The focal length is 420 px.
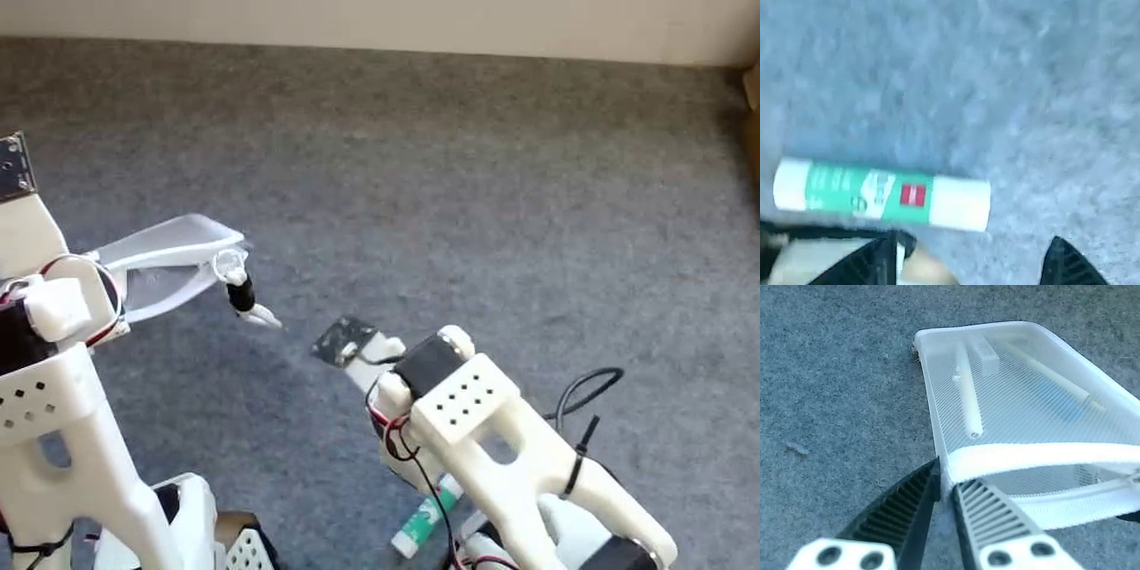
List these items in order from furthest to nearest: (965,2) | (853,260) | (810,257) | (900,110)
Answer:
1. (810,257)
2. (900,110)
3. (965,2)
4. (853,260)

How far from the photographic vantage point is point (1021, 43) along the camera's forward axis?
0.464ft

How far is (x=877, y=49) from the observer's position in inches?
5.65

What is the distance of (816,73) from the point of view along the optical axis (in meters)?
0.15

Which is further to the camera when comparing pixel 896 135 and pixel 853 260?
pixel 896 135

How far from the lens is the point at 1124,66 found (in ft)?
0.47

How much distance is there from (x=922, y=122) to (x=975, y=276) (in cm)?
8.7

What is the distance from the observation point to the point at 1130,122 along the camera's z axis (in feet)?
0.51

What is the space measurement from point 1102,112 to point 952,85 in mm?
54

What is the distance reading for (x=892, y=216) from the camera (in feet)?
0.53

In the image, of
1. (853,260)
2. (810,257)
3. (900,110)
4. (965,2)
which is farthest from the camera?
(810,257)

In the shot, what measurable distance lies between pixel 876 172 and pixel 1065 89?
76 millimetres

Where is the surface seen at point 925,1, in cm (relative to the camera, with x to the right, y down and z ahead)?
(-0.8, -4.4, 13.5)

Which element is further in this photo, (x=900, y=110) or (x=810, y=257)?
(x=810, y=257)

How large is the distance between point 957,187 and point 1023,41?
5.8cm

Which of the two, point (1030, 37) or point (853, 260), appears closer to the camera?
point (853, 260)

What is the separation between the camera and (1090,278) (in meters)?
0.10

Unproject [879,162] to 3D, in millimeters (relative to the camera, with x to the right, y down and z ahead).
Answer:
(-29, 8, 169)

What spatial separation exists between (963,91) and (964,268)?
0.09 m

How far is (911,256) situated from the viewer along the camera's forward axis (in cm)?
19.5

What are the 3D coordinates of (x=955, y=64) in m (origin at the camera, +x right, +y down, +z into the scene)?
(0.002, -0.027, 0.146)

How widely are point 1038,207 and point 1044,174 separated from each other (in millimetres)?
17

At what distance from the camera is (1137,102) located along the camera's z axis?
15.1cm
